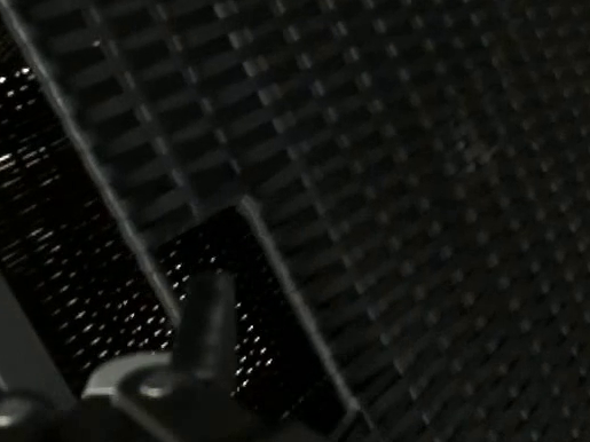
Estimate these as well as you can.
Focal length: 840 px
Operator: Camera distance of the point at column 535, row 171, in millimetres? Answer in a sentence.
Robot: Measured from the camera, the point at column 535, row 171 is 367 mm away.
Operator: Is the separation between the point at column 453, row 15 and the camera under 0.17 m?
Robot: no
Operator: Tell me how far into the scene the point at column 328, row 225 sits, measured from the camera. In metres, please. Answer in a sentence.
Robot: The point at column 328, row 225 appears at a camera distance of 0.282 m.
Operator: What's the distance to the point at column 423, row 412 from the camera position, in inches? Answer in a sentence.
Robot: From the lens, the point at column 423, row 412 is about 11.6 in away.
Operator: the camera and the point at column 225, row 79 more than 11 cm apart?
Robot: yes
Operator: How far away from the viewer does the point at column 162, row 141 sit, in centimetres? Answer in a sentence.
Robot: Relative to the camera, the point at column 162, row 141 sits at a depth of 24.5 cm.
